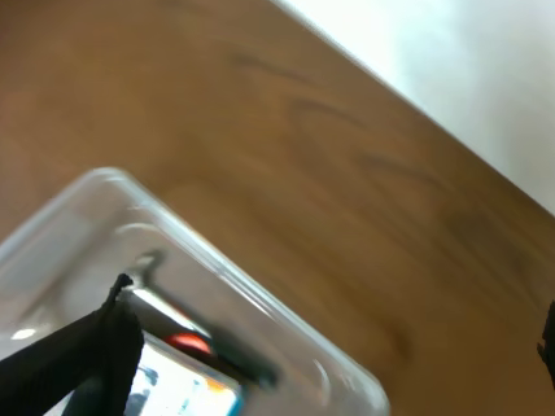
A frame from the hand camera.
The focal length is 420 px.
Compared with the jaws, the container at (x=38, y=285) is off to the left.
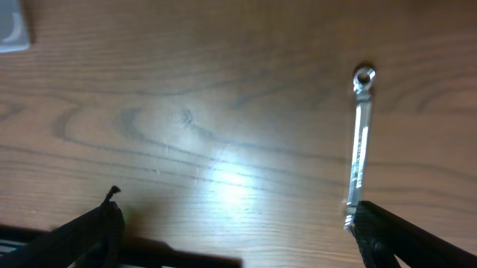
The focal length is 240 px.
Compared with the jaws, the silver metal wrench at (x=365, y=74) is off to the right.
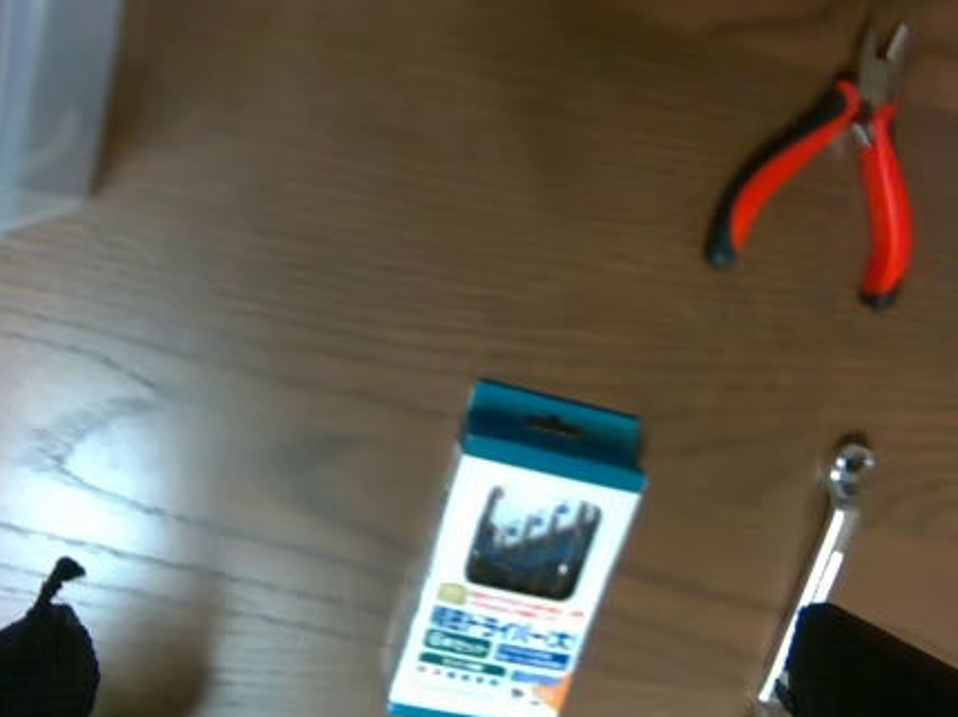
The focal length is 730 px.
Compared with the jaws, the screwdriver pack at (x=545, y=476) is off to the right.
